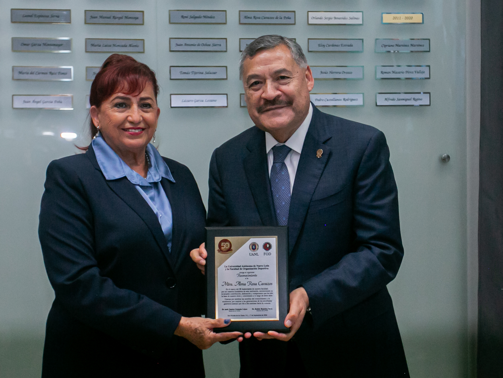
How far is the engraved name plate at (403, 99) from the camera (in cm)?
277.0
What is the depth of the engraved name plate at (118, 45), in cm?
262.9
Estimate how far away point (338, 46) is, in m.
2.715
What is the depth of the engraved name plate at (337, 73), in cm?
271.3
